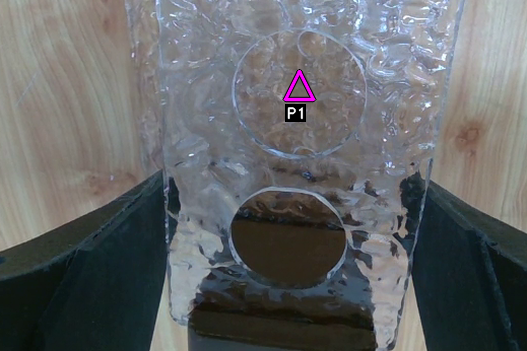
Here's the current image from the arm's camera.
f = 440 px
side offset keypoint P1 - Right by 0.1 inches
